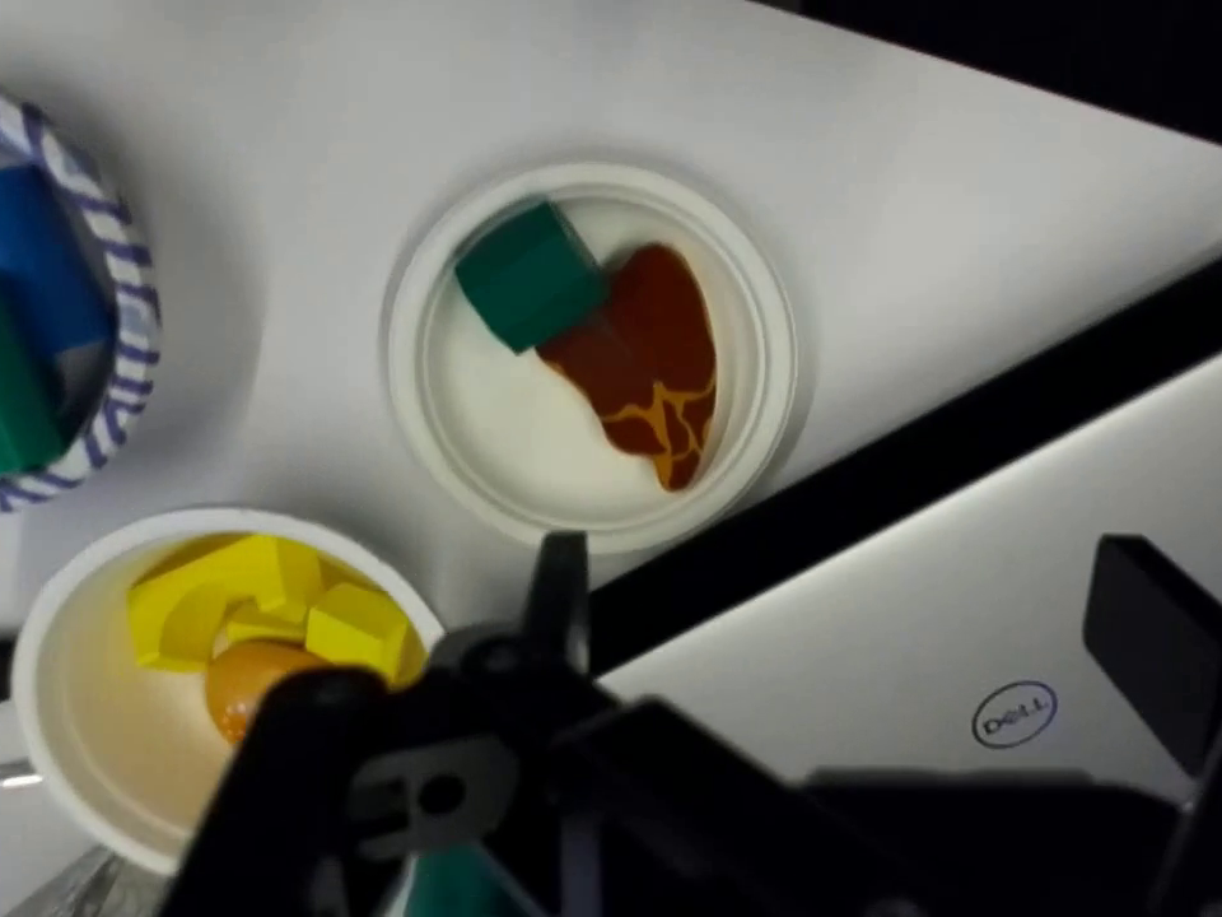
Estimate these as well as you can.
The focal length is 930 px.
Estimate the plate @ (488, 434)'s real width, not how big it looks in the image. (in mm) Roughly is fine.
~154 mm
How distant is the white bowl @ (49, 689) from the plate @ (488, 434)? (in mm) Roughly is fine.
~175 mm
How far is the white bowl @ (49, 689) from me, looking through this camera? (in mm) Roughly is fine.
~324 mm
Does the patterned bowl @ (138, 333) or the plate @ (488, 434) sit farther from the camera?
The plate
